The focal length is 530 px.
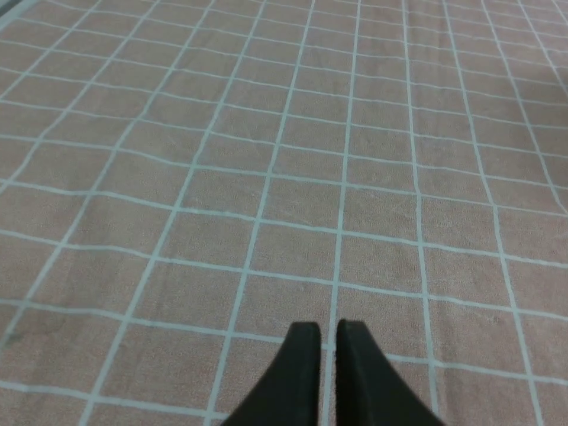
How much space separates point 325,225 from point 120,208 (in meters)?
0.117

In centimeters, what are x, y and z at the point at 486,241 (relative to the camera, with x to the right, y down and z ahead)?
(12.1, 1.7, 31.4)

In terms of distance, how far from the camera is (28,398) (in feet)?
0.725

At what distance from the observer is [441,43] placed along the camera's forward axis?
510 mm

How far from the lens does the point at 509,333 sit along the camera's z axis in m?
0.267

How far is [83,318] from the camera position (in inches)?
9.88

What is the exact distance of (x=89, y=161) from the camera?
1.092ft

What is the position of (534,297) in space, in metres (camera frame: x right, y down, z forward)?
(0.136, 0.046, 0.286)

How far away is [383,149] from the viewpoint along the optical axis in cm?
37.3

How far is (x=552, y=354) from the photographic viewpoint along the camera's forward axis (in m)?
0.260

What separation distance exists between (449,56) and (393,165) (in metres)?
0.191

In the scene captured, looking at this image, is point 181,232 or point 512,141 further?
point 512,141

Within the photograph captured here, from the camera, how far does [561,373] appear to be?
0.830 ft

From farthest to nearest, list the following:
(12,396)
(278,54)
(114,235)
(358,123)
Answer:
(278,54), (358,123), (114,235), (12,396)

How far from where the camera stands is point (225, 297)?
0.267 meters

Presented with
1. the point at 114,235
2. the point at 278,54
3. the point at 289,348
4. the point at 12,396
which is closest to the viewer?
the point at 289,348

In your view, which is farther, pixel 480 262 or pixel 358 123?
pixel 358 123

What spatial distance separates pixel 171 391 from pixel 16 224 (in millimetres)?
131

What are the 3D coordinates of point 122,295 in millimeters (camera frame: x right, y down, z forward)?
(-78, 40, 262)

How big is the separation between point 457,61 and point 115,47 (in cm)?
29.8

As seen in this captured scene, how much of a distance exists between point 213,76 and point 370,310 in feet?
0.788

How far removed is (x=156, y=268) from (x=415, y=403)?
213 mm

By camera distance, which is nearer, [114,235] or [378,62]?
[114,235]
